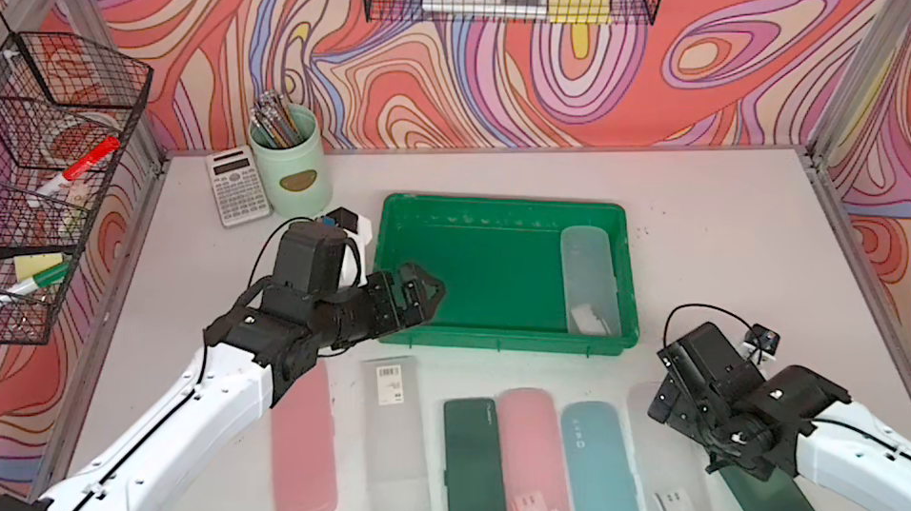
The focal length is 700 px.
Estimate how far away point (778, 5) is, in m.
1.064
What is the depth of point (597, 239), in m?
1.088
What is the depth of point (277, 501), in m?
0.845
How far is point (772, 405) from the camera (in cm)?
58.5
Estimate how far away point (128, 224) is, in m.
1.185
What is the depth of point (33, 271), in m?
0.737
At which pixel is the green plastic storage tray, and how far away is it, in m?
(497, 260), 1.102 m
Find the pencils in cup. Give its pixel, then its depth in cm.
(270, 115), 104.3 cm
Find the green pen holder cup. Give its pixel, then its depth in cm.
(284, 141), 106.7 cm
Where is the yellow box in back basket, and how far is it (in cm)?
(592, 0), 92.9 cm
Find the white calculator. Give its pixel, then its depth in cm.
(238, 192), 115.5 cm
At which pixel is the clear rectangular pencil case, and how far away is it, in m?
(394, 412), 0.912 m
